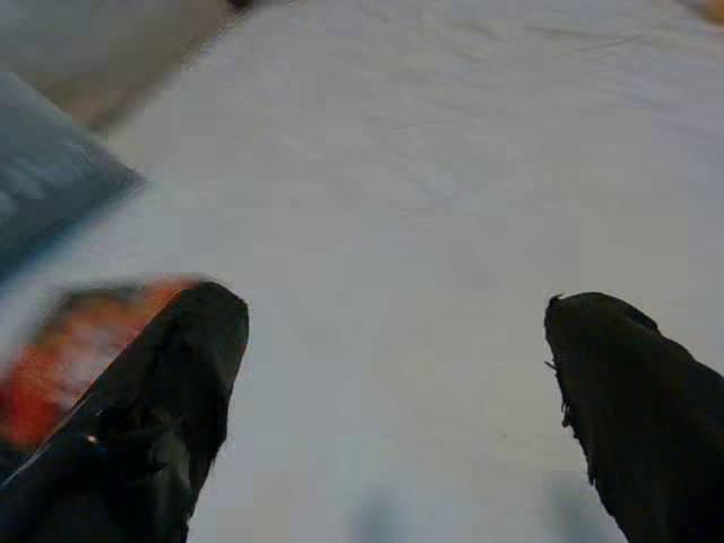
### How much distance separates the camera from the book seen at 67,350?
I'd estimate 294 mm.

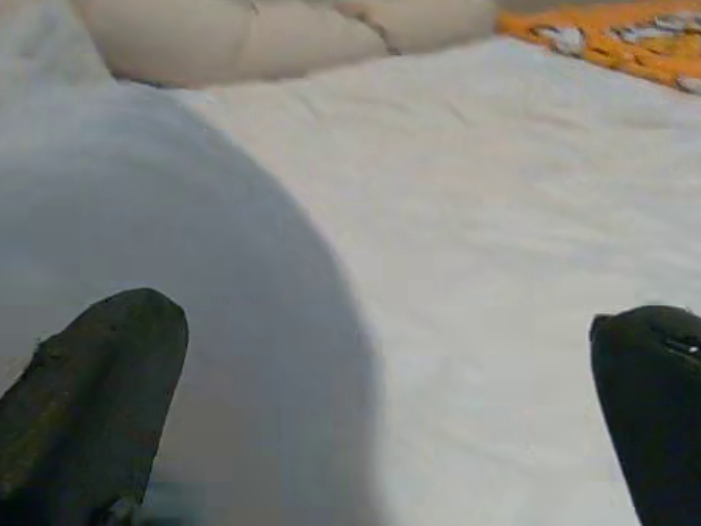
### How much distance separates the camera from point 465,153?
I'd estimate 730 mm.

